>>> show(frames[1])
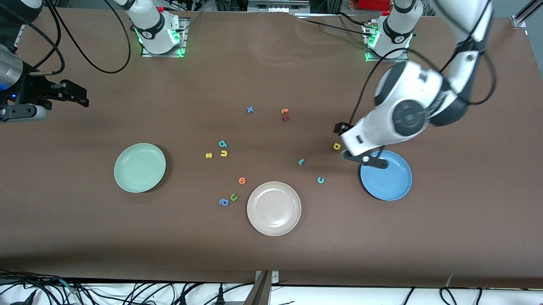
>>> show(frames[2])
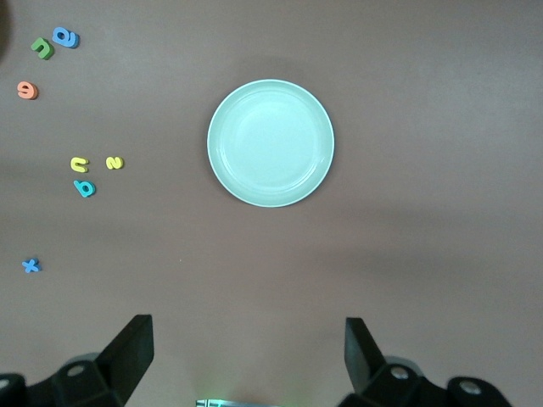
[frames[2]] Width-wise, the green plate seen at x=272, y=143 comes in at 20.0 centimetres.
